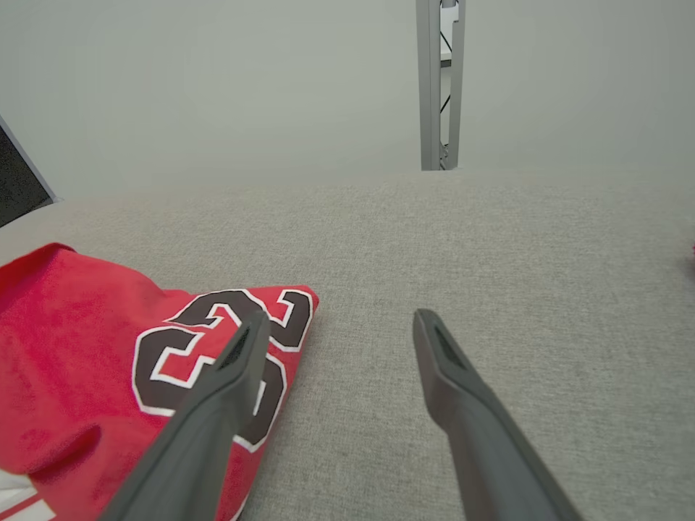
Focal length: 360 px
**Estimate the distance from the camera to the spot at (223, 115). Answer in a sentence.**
The camera is separated from the spot at (223, 115) by 72.2 centimetres.

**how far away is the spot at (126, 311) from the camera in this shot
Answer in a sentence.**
Along the camera's viewing axis, the spot at (126, 311) is 17.8 centimetres out.

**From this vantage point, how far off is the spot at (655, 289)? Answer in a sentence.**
The spot at (655, 289) lies at roughly 20.4 centimetres from the camera.

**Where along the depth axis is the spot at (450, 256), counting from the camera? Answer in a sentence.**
The spot at (450, 256) is at a depth of 25.2 centimetres.

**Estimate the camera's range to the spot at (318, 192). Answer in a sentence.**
The picture puts the spot at (318, 192) at a depth of 38.6 centimetres.

